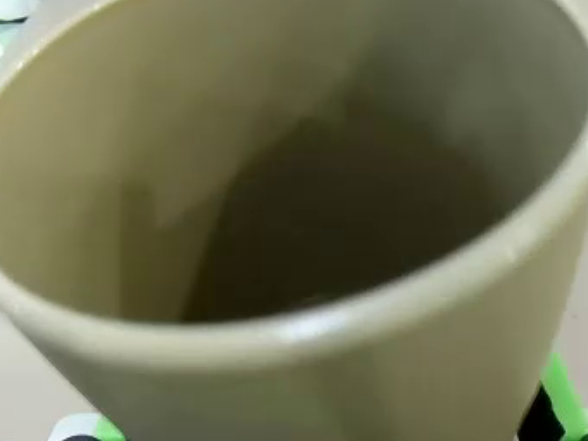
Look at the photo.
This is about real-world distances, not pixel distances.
How far would I have to move to get from point [35, 438] to point [12, 14] in a straight line? 705 mm
Give me the depth of point [12, 14]. 762 mm
distance camera point [19, 346] 259 mm
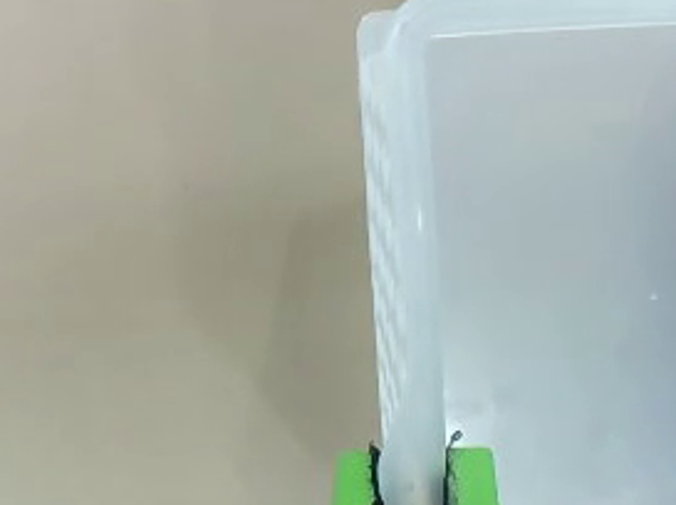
How far would I have to move to get from the thin basket wall at [404, 236] to point [610, 303] in a straight line? 95 mm
Give me the depth of point [647, 176]. 226 mm
distance camera the thin basket wall at [404, 236] 166 mm
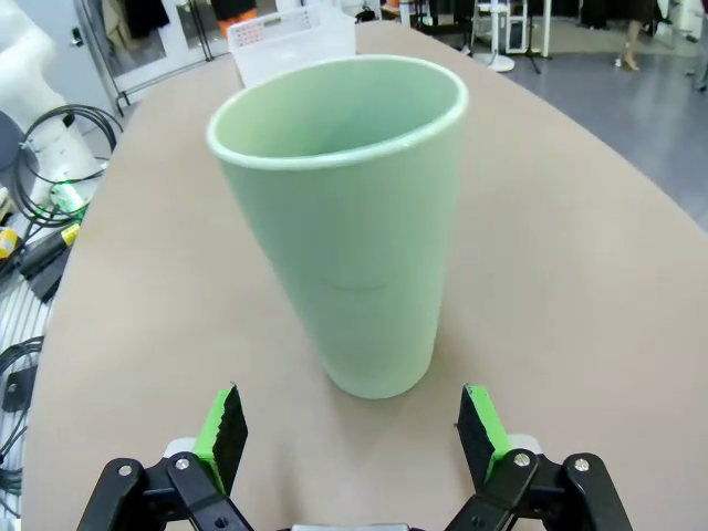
How far would I have to move to get from the cup at [354, 232] to point [451, 260] in a straight line? 179 mm
Give me the depth of the cup at [354, 232]. 116 mm
distance camera point [187, 415] 224 mm
